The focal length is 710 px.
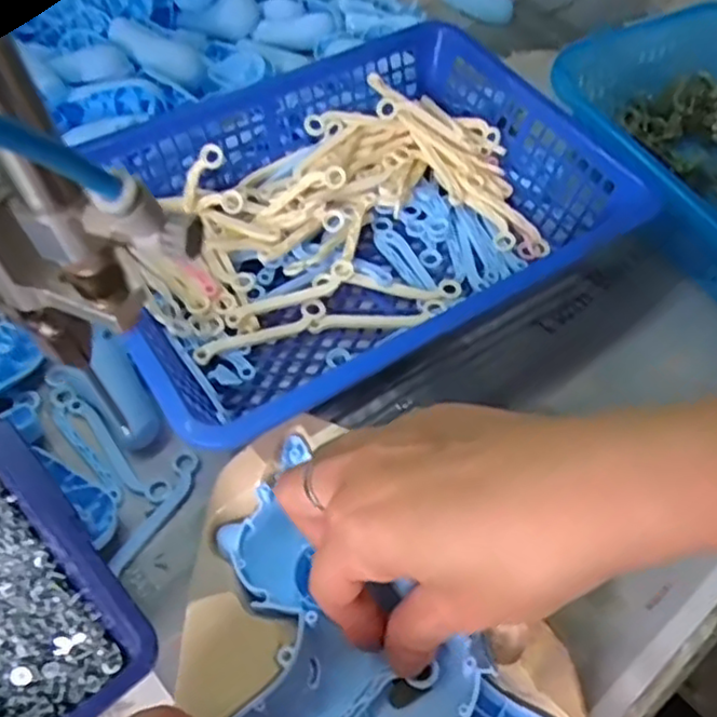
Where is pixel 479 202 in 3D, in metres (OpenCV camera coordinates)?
(0.077, -0.099, 0.457)

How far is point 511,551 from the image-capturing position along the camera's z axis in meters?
0.20

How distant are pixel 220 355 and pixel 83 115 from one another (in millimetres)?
215

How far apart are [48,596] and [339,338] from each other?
199 millimetres

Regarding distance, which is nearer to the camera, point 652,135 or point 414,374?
point 414,374

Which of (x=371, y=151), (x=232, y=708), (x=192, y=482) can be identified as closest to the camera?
(x=232, y=708)

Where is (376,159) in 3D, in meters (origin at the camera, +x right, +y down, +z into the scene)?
(0.011, -0.129, 0.466)

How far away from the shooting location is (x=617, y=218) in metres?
0.42

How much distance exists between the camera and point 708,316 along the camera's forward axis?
0.42 meters

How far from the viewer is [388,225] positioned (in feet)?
1.50

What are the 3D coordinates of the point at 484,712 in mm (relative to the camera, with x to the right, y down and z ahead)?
(50, 140, 279)

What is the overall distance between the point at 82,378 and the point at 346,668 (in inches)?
8.25

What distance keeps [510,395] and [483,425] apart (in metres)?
0.17

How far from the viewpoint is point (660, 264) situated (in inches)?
17.37

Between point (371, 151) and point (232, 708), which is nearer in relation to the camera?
point (232, 708)

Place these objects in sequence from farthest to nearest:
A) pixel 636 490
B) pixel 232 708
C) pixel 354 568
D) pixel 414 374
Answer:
1. pixel 414 374
2. pixel 232 708
3. pixel 354 568
4. pixel 636 490

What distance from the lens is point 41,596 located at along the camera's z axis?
0.979ft

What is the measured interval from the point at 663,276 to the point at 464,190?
132mm

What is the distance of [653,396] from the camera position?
0.39m

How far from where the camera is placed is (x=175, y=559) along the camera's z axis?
1.107ft

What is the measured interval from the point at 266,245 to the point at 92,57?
7.50 inches

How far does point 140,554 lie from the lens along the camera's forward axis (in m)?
0.34

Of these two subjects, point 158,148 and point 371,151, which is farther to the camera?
point 371,151
